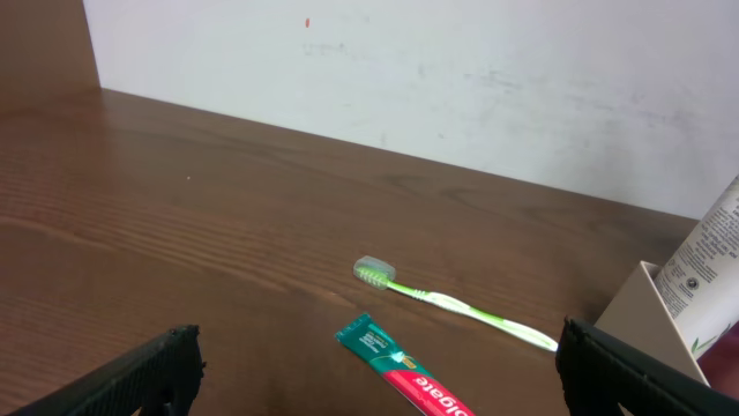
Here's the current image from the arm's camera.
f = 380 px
**Question:** How far does the arm still need to advance before the fingertips are even with the toothpaste at pixel x=363, y=336? A rough figure will do. Reply in plain English.
**Answer:** The toothpaste at pixel x=363, y=336 lies ahead of the gripper tips, along the gripper axis, by 15 cm.

**Question:** how much to nudge the hand left or right for the white tube
A rough figure will do. Reply in plain English.
**Answer:** The arm's lateral step to align the jaws with the white tube is 21 cm to the right.

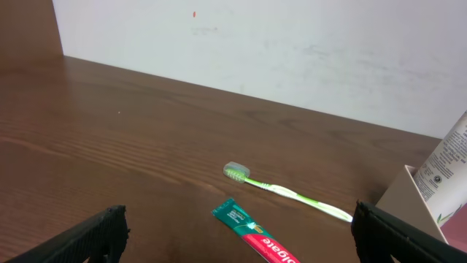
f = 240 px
**Question:** How far does the arm still need to advance before the fingertips are even with the white tube? A rough figure will do. Reply in plain English.
**Answer:** The white tube lies ahead of the gripper tips, along the gripper axis, by 13 cm.

**Question:** how much to nudge the hand left or right for the white tube
A rough figure will do. Reply in plain English.
**Answer:** The arm's lateral step to align the jaws with the white tube is 21 cm to the right.

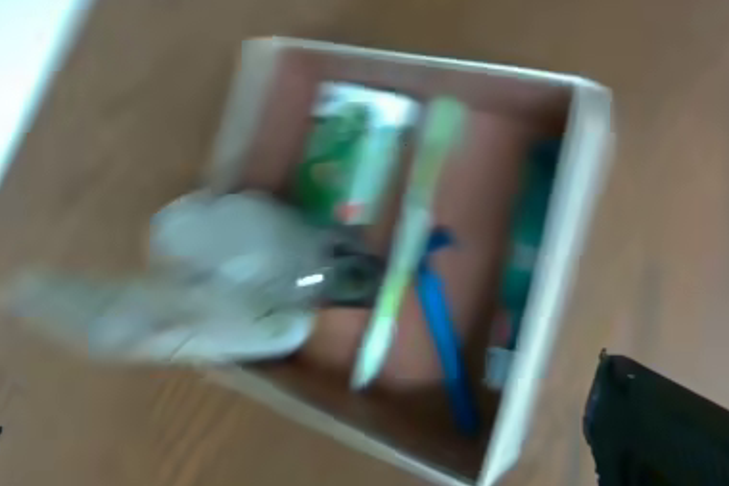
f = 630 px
**Question:** How far does the arm still need to advance before the fingertips are even with the green toothbrush? A rough figure will do. Reply in plain English.
**Answer:** The green toothbrush lies ahead of the gripper tips, along the gripper axis, by 30 cm.

**Question:** how much to nudge the hand left or right for the green toothbrush
A rough figure will do. Reply in plain English.
**Answer:** The arm's lateral step to align the jaws with the green toothbrush is 10 cm to the right.

